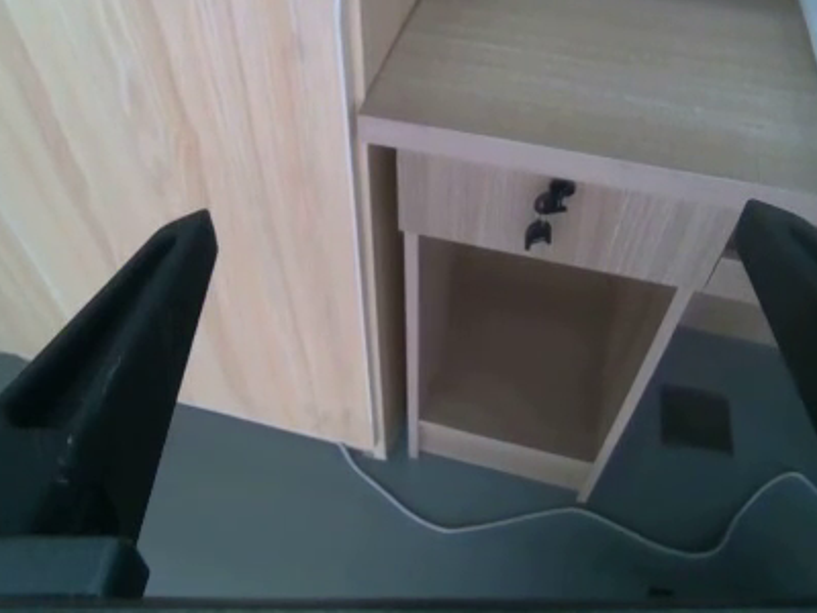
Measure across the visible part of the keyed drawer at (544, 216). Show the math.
Actual size: about 26.7 cm
Edges: (398, 187), (719, 251)
Apparent size = sqrt((719 - 398)^2 + (251 - 187)^2) = 327 px
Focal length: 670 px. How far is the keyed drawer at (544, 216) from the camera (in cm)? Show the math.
Distance = focal length * actual size / apparent size = 670 * 26.7 / 327 = 54.7 cm
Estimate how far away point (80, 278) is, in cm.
78.1
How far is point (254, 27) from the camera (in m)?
0.476
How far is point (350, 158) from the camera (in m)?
0.543
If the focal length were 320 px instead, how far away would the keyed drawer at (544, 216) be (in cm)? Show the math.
Distance = focal length * actual size / apparent size = 320 * 26.7 / 327 = 26.1 cm
